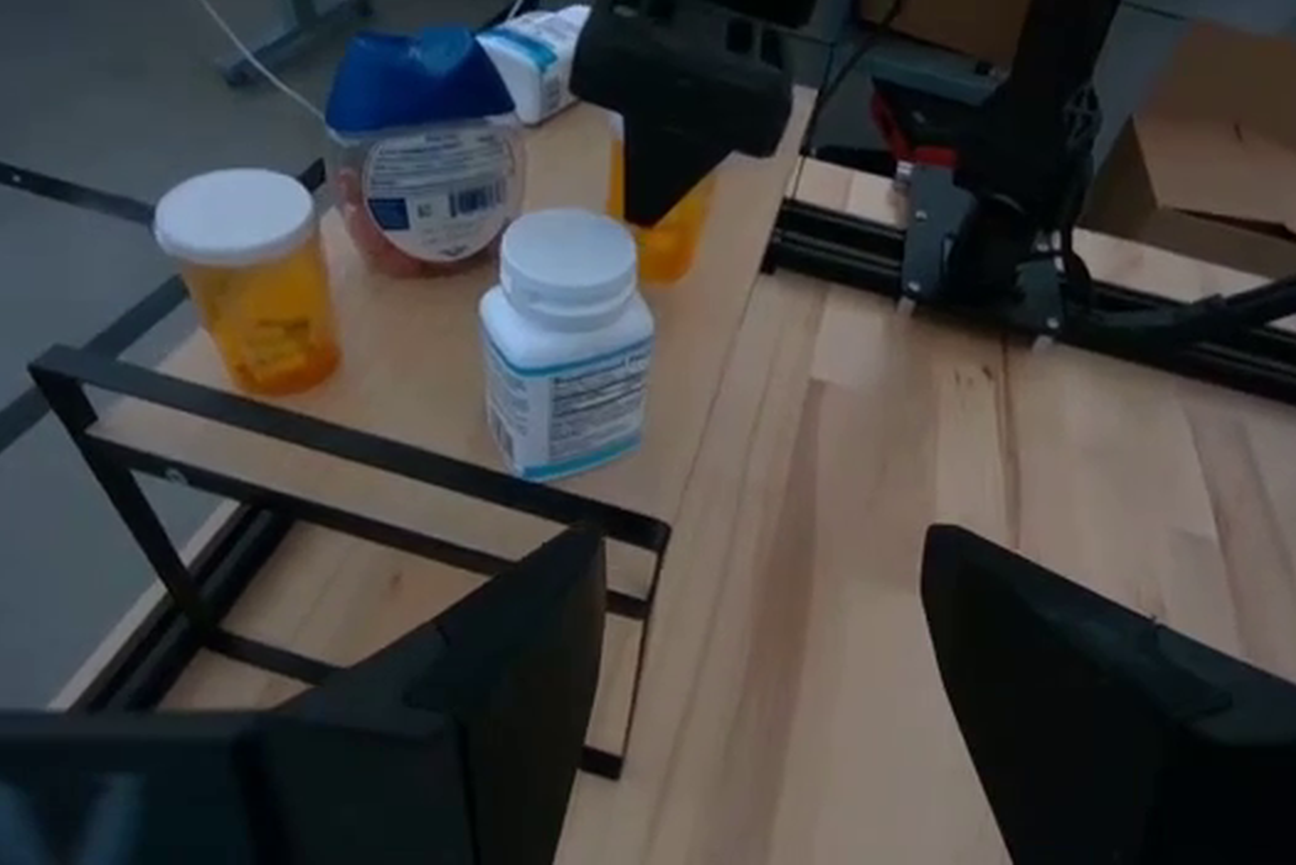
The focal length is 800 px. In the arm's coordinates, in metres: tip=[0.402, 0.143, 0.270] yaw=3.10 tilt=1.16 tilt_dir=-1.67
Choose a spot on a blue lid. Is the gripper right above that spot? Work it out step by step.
Blue lid: at (417, 82)
Spot straight below the gripper: below the picture
Offset right in the picture ~ -0.111 m
Offset up in the picture ~ 0.228 m
Picture right, in the arm's axes = (cos(yaw), sin(yaw)) = (cos(3.10), sin(3.10)) = (-0.999, 0.042)
Picture up, in the arm's axes = (-sin(yaw), cos(yaw)) = (-0.042, -0.999)
Move = offset right * picture right + offset up * picture up = -0.111 * (-0.999, 0.042) + 0.228 * (-0.042, -0.999) = (0.101, -0.232) m
Goal = tip + move = (0.402, 0.143) + (0.101, -0.232) = (0.503, -0.089) m
Distance to move = sqrt(0.101**2 + (-0.232)**2) = 0.253 m
Lined up (within 0.02 m)? 0.253 >= 0.02, so no
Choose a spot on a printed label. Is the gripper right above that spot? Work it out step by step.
Printed label: at (585, 407)
Spot straight below the gripper: below the picture
Offset right in the picture ~ -0.038 m
Offset up in the picture ~ 0.124 m
Picture right, in the arm's axes = (cos(yaw), sin(yaw)) = (cos(3.10), sin(3.10)) = (-0.999, 0.042)
Picture up, in the arm's axes = (-sin(yaw), cos(yaw)) = (-0.042, -0.999)
Move = offset right * picture right + offset up * picture up = -0.038 * (-0.999, 0.042) + 0.124 * (-0.042, -0.999) = (0.033, -0.125) m
Goal = tip + move = (0.402, 0.143) + (0.033, -0.125) = (0.435, 0.018) m
Distance to move = sqrt(0.033**2 + (-0.125)**2) = 0.129 m
Lined up (within 0.02 m)? 0.129 >= 0.02, so no
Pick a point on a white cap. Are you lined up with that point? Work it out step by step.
White cap: at (237, 213)
Spot straight below the gripper: below the picture
Offset right in the picture ~ -0.151 m
Offset up in the picture ~ 0.160 m
Picture right, in the arm's axes = (cos(yaw), sin(yaw)) = (cos(3.10), sin(3.10)) = (-0.999, 0.042)
Picture up, in the arm's axes = (-sin(yaw), cos(yaw)) = (-0.042, -0.999)
Move = offset right * picture right + offset up * picture up = -0.151 * (-0.999, 0.042) + 0.160 * (-0.042, -0.999) = (0.144, -0.166) m
Goal = tip + move = (0.402, 0.143) + (0.144, -0.166) = (0.546, -0.023) m
Distance to move = sqrt(0.144**2 + (-0.166)**2) = 0.220 m
Lined up (within 0.02 m)? 0.220 >= 0.02, so no
